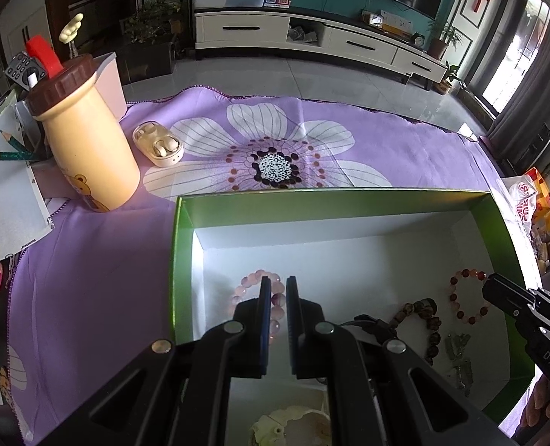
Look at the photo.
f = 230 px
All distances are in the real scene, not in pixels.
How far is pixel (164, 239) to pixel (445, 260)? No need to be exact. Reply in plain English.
My estimate is 11 inches.

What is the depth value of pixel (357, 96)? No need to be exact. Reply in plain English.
The depth is 48 inches.

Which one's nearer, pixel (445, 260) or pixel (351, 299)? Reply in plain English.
Pixel (351, 299), I think.

